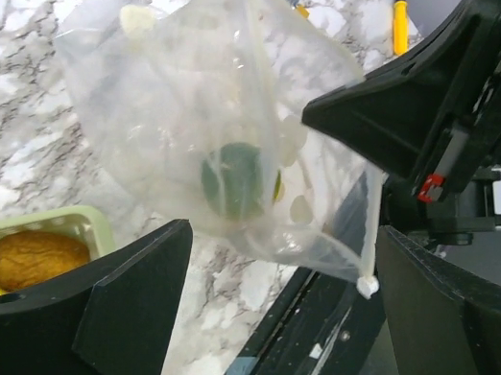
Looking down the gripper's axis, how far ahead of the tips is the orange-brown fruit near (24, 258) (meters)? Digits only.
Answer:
0.049
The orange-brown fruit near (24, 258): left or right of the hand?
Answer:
left
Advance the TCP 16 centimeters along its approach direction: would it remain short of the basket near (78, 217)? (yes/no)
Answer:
No.
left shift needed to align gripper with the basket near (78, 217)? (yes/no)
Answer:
Yes.
